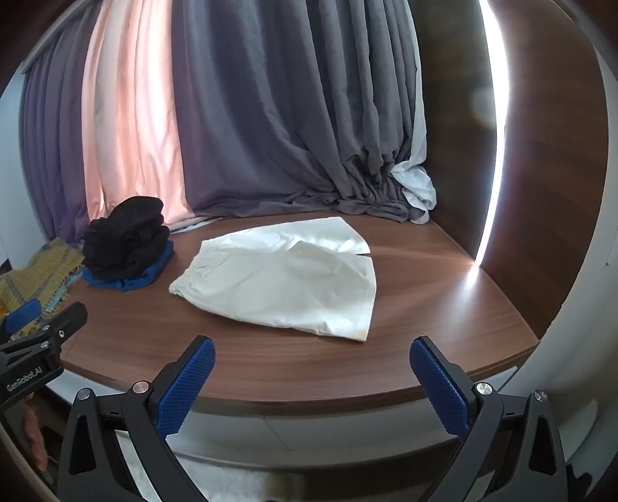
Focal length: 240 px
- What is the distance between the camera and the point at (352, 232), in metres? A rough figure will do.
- About 0.61m.
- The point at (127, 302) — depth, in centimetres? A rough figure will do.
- The point at (127, 302) sits about 43cm away.
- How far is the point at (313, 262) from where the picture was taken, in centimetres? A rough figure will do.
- I'd estimate 48cm.
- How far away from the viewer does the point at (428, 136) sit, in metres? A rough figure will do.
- Somewhere near 0.55m.
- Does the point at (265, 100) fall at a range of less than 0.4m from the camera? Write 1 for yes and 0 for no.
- 0
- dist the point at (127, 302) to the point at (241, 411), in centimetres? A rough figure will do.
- I get 39cm.
